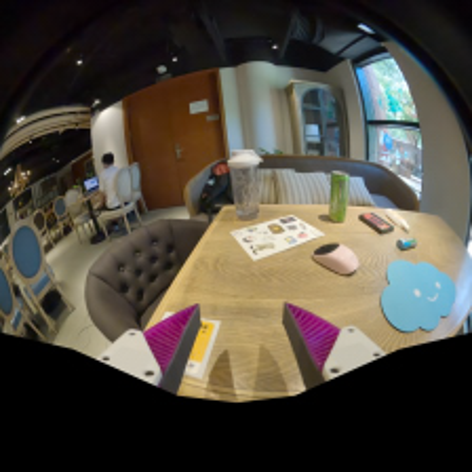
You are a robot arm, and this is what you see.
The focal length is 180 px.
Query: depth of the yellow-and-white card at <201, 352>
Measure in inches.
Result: 8.5 inches
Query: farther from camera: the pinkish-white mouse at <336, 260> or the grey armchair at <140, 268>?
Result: The grey armchair
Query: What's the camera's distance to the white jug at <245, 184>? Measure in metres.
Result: 0.525 metres
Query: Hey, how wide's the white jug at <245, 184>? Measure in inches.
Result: 3.0 inches
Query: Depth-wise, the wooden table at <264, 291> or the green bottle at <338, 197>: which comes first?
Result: The wooden table
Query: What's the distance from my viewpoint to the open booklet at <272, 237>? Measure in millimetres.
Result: 475 millimetres
